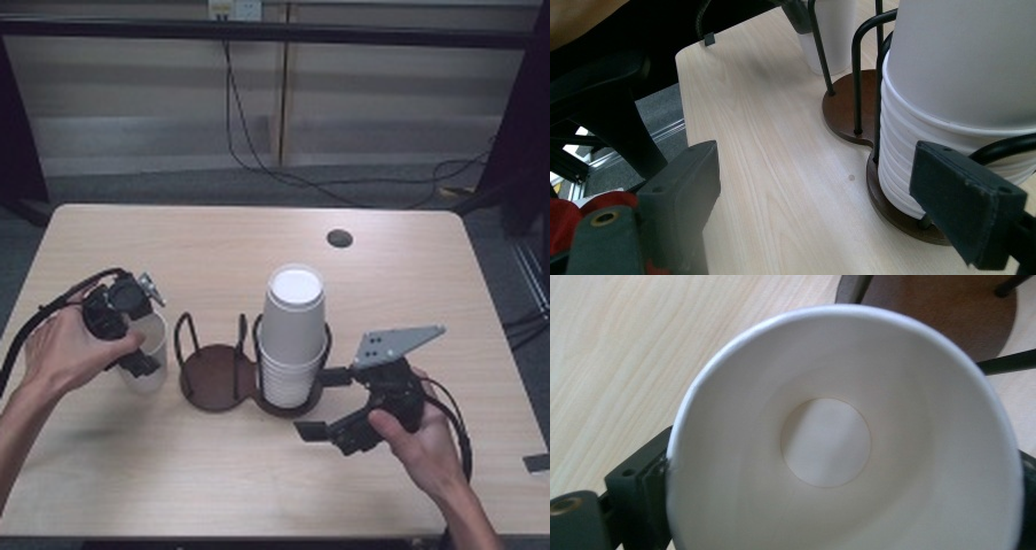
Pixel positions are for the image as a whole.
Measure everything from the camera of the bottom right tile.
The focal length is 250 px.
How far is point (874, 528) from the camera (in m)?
0.094
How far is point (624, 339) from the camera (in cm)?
18.5
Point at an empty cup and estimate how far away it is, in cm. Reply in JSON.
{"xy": [825, 441], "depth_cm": 16.4}
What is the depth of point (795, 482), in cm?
15.6
